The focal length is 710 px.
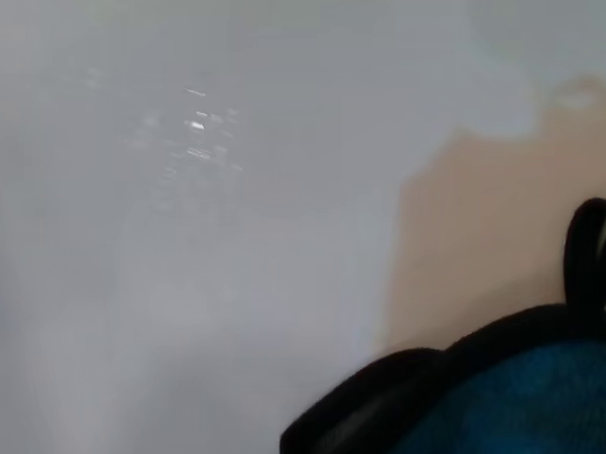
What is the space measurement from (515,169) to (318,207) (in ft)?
0.20

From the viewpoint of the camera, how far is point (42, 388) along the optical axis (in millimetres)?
219

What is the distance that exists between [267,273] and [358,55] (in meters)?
0.08

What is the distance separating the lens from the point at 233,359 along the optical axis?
0.683 ft

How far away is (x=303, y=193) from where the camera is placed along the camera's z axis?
0.722ft

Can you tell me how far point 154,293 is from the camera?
0.724 ft

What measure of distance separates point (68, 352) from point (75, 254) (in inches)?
1.23

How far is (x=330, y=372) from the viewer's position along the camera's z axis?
20.1cm

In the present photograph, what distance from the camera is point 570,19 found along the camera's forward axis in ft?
0.71

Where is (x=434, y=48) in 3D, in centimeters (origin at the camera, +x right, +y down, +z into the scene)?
(4.2, -5.6, 22.6)

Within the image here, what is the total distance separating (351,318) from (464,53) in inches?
3.56

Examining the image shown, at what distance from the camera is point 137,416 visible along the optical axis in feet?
0.69

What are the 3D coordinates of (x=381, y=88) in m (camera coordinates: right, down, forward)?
(0.025, -0.044, 0.226)

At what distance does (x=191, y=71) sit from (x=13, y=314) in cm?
9.8

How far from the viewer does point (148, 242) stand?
22.7 centimetres

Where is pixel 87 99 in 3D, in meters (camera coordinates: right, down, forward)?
(-0.074, -0.044, 0.249)

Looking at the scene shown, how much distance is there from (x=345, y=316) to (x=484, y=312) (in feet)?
0.13

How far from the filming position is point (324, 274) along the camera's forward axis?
21.0 cm
